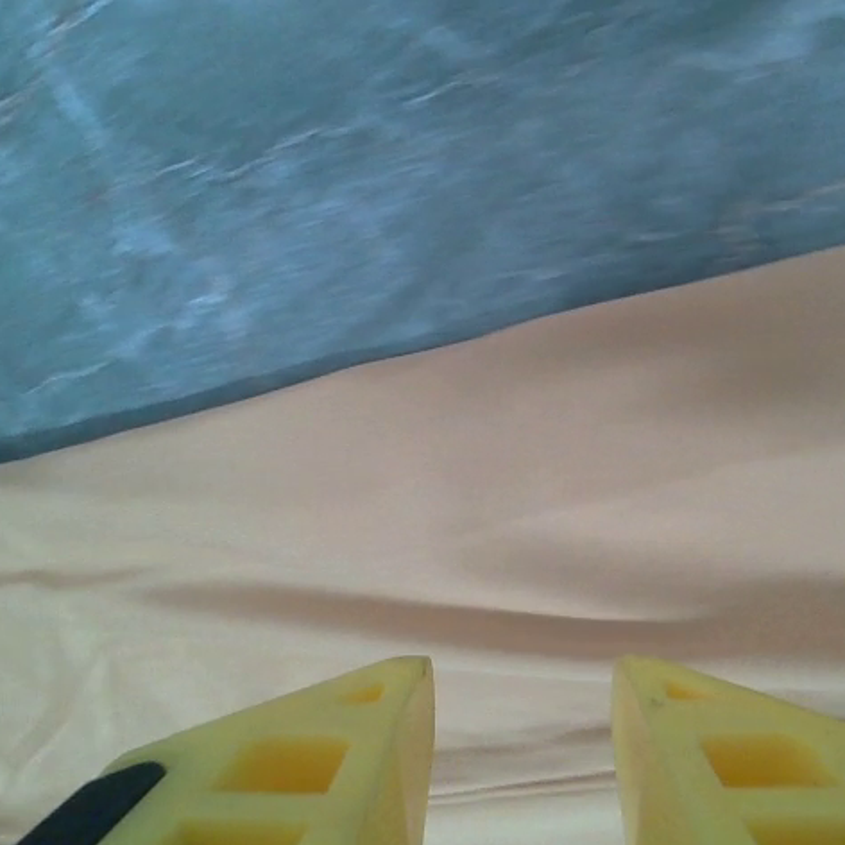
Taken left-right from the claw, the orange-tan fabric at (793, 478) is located 0.05 m to the right.
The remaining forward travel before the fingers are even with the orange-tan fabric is 0.05 m.
